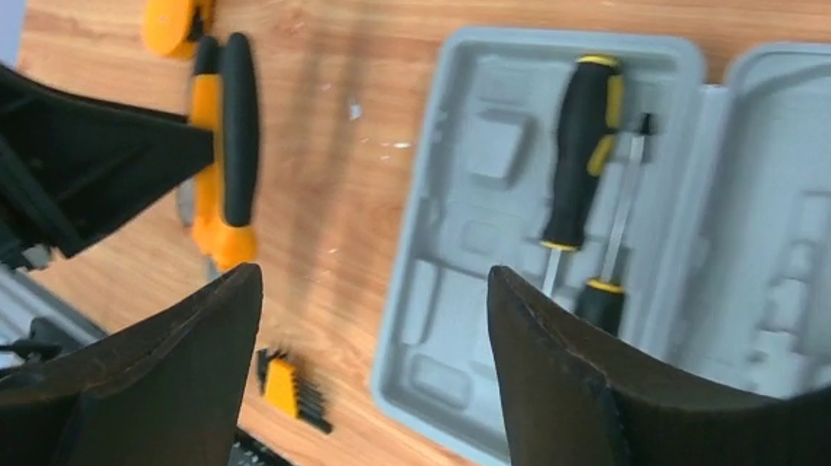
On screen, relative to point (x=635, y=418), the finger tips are higher.
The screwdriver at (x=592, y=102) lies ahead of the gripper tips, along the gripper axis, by 10.4 cm.
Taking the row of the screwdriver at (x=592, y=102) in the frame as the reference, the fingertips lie below it.
